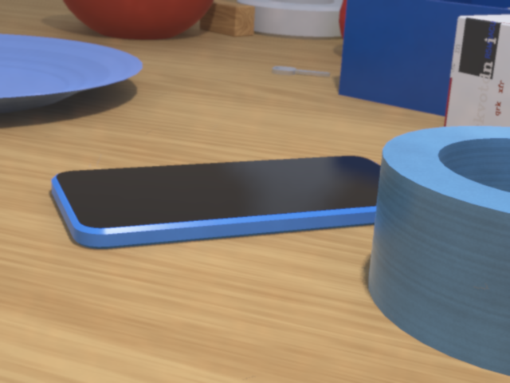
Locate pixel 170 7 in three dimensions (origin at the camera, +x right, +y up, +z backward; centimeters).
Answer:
(-8.0, 17.4, -77.5)

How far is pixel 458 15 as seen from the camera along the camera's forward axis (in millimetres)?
536

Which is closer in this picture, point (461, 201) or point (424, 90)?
point (461, 201)

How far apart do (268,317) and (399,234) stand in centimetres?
4.9

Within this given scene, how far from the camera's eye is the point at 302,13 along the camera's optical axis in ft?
2.865

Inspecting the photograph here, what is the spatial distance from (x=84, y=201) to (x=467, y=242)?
0.531ft

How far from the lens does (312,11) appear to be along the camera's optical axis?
2.866ft

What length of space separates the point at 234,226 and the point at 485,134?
102 mm

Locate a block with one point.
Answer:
[229, 19]

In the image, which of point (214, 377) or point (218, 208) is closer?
point (214, 377)

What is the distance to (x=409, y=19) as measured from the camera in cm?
55.9

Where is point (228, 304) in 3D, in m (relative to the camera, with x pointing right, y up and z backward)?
(-0.009, -0.037, -0.268)

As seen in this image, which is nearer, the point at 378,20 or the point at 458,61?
the point at 458,61

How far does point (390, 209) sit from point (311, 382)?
0.065 metres

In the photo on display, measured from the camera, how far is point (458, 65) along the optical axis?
0.437m

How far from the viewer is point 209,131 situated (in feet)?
1.585

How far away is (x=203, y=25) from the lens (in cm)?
90.7

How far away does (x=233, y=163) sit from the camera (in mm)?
394
